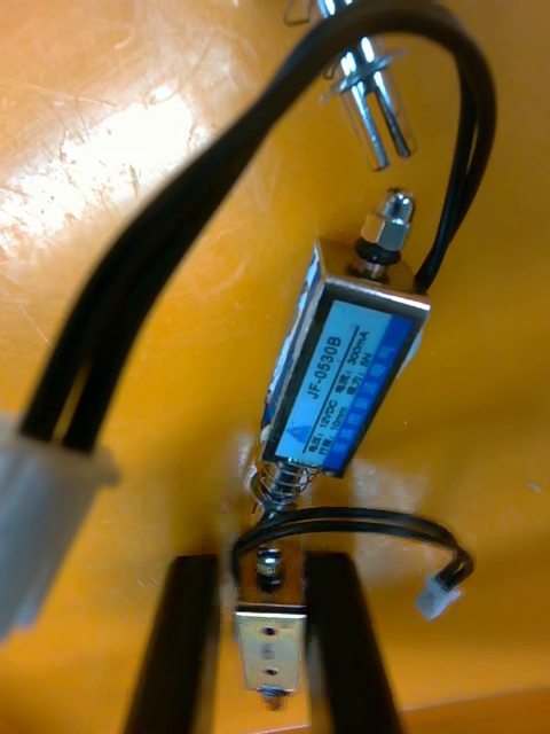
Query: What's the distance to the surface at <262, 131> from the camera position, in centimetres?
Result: 5.8 cm
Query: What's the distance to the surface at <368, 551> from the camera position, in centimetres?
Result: 9.6 cm
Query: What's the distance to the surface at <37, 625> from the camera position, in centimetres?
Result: 11.7 cm
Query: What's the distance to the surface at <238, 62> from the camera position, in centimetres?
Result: 5.5 cm
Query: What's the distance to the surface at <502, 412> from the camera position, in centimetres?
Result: 7.7 cm
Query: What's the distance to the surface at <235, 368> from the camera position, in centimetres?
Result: 7.6 cm
